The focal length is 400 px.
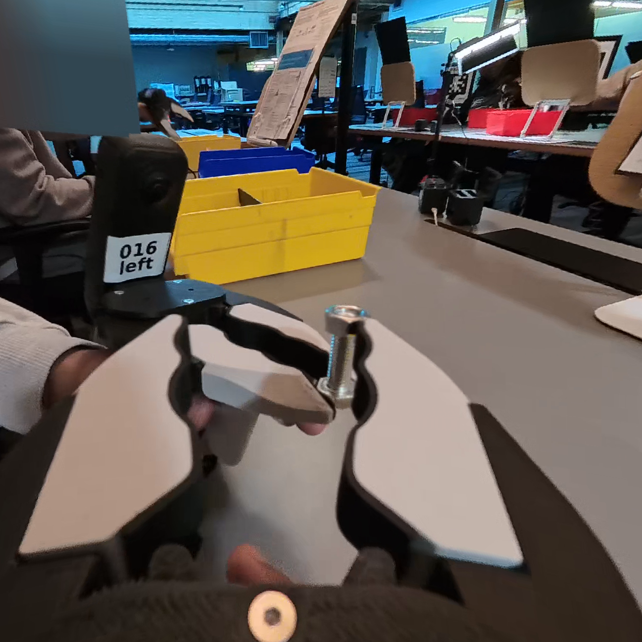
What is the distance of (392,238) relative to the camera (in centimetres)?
72.1

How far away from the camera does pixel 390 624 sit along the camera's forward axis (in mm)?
49

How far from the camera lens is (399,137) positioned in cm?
263.0

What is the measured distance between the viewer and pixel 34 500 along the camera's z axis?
6.1cm

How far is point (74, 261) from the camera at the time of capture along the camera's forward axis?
3.055ft

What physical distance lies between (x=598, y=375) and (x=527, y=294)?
0.550ft

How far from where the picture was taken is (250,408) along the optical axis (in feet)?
0.525

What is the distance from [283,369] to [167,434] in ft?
0.292

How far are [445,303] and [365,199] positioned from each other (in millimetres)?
183

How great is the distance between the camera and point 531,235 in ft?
2.422

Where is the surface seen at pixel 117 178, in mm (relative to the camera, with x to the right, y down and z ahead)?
(-102, -69, 189)

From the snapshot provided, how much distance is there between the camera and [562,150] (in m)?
1.811

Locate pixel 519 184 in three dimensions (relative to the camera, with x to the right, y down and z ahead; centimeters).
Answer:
(136.9, -94.8, 310.0)

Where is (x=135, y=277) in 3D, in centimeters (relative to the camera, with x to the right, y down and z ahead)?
(-11.4, -2.5, 23.1)

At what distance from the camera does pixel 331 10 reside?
1.240 meters

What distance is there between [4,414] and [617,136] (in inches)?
22.59
